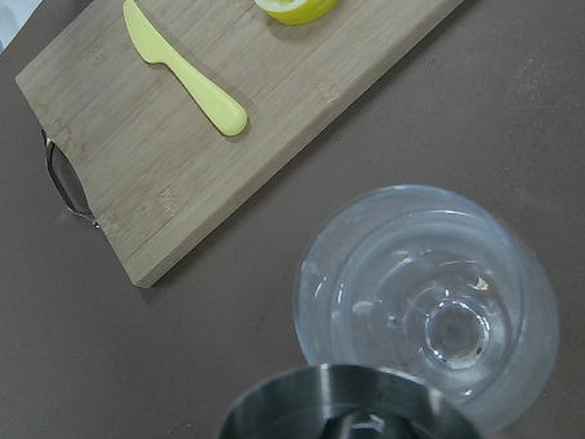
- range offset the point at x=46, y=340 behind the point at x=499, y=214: 10.4 cm
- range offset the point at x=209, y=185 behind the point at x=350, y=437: 21.1 cm
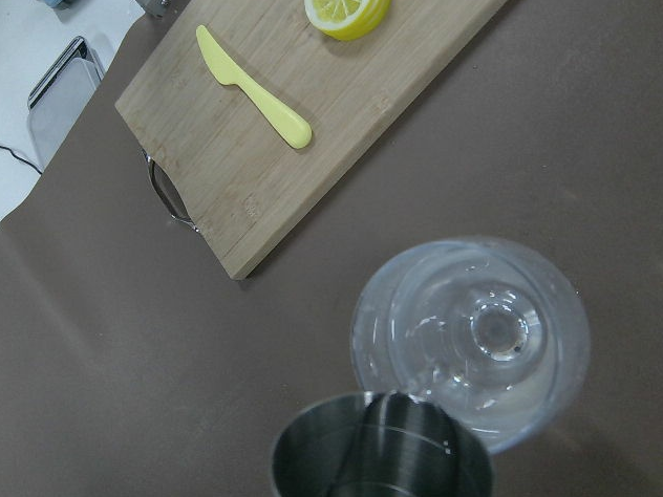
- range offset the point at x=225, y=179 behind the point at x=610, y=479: 13.5 cm
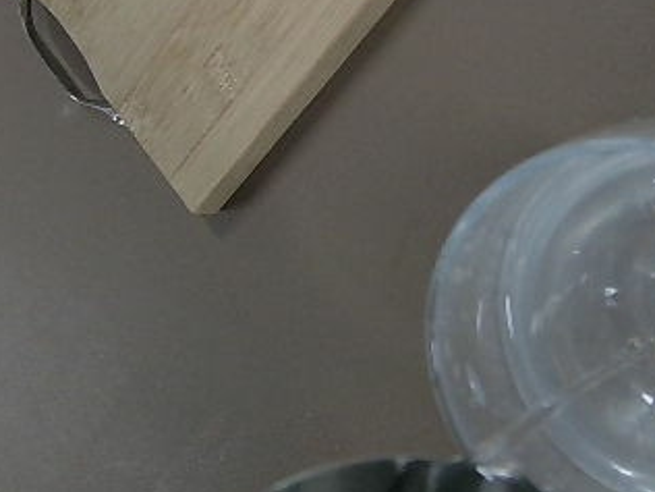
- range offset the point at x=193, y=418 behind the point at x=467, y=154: 7.4 cm
